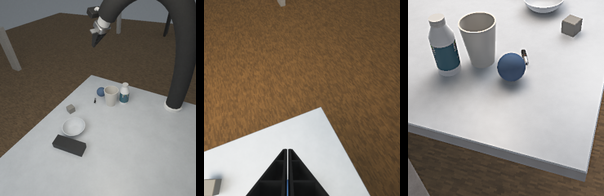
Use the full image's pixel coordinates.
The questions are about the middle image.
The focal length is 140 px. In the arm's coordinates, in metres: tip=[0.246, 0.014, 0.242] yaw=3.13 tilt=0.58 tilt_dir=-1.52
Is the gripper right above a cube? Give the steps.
Cube: pixel (210, 187)
Where the gripper would land: (292, 168)
Offset right in the picture ≈ -0.194 m
Offset up in the picture ≈ -0.040 m
Picture right, in the arm's axes = (cos(yaw), sin(yaw)) = (cos(3.13), sin(3.13)) = (-1.000, 0.012)
Picture up, in the arm's axes = (-sin(yaw), cos(yaw)) = (-0.012, -1.000)
Move = offset right × picture right + offset up × picture up = -0.194 × (-1.000, 0.012) + (-0.040) × (-0.012, -1.000) = (0.194, 0.038) m
New position = tip + move = (0.246, 0.014) + (0.194, 0.038) = (0.440, 0.052) m
Length of the move = √(0.194² + 0.038²) = 0.198 m
Lined up (within 0.02 m)? 0.198 ≥ 0.02, so no
